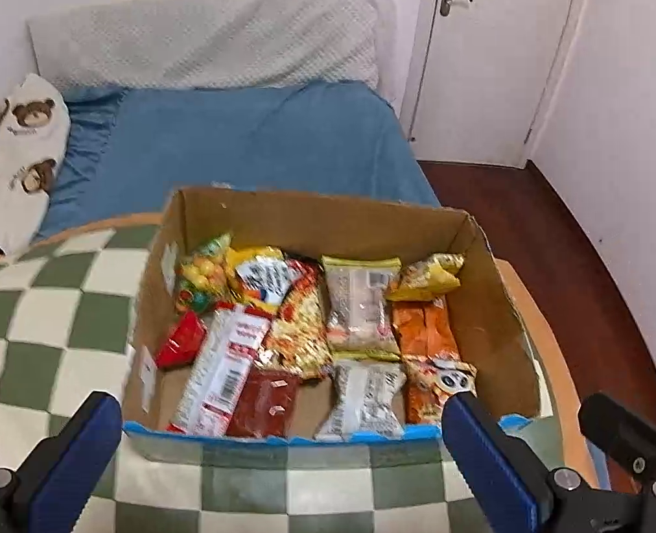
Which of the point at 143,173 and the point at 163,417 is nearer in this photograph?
the point at 163,417

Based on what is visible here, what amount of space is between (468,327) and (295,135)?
1115 millimetres

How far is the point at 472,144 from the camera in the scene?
2.41m

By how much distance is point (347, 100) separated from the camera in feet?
5.21

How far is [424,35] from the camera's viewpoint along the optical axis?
1.79 metres

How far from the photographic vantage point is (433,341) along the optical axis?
1.356 feet

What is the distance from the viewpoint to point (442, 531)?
31.3cm

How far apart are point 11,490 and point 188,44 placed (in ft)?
5.93

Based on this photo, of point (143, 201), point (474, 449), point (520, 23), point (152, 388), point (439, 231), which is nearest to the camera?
point (474, 449)

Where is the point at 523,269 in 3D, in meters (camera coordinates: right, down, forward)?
(1.041, 0.009, 1.926)

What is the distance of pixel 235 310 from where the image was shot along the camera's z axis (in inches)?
14.68

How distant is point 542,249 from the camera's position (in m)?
2.07

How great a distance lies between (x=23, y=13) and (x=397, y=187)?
1.78m

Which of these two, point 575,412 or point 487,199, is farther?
point 487,199

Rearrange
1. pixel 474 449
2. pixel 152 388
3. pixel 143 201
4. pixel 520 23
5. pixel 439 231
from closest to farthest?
pixel 474 449 → pixel 152 388 → pixel 439 231 → pixel 143 201 → pixel 520 23

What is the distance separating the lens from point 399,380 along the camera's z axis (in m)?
0.37

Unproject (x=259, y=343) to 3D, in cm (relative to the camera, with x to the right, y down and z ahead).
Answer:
(-6.2, 7.1, 35.4)

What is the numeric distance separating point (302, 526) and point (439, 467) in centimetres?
14.8

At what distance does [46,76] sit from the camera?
4.467ft

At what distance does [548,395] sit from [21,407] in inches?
23.36

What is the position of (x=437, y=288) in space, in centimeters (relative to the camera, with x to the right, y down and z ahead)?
(12.0, 2.4, 42.0)

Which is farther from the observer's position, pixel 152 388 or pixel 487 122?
pixel 487 122

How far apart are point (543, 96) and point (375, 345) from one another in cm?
251.1
